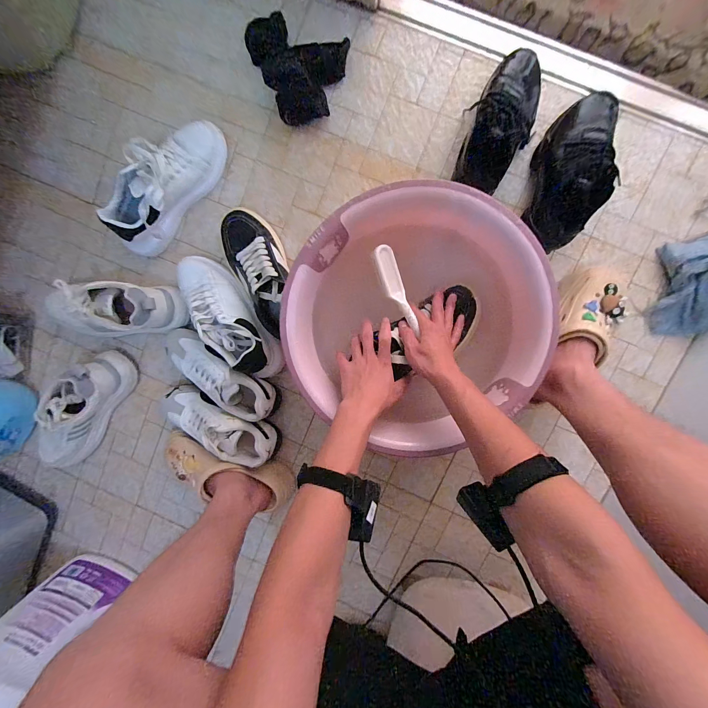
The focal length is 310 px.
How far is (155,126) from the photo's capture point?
609 mm

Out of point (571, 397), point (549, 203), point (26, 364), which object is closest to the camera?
point (571, 397)

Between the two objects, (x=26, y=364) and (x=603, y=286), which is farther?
(x=26, y=364)

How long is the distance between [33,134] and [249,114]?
0.409m

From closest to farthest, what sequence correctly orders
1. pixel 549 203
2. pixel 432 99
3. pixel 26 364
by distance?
pixel 549 203 < pixel 432 99 < pixel 26 364

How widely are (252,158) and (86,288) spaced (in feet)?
1.317

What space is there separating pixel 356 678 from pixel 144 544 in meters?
0.600

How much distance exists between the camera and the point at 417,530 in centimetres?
66.5

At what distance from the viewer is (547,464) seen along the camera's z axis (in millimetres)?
291

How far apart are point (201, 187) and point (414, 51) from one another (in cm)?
47.4

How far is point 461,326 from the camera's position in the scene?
53.2 centimetres

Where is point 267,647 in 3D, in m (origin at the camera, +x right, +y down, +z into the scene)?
(-0.066, 0.223, 0.234)

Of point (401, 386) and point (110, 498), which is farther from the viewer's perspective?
point (110, 498)

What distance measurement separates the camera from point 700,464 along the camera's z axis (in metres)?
0.283

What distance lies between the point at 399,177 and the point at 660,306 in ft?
1.810

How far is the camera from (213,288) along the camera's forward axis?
1.924 ft

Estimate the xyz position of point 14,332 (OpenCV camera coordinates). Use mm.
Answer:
(-732, -47, 664)

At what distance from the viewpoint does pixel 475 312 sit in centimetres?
55.0

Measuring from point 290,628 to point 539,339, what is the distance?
1.532 feet

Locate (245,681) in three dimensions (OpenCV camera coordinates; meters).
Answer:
(-0.077, 0.230, 0.217)

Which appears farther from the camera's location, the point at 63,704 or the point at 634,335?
the point at 634,335

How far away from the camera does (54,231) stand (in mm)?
701

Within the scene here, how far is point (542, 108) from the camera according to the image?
568mm
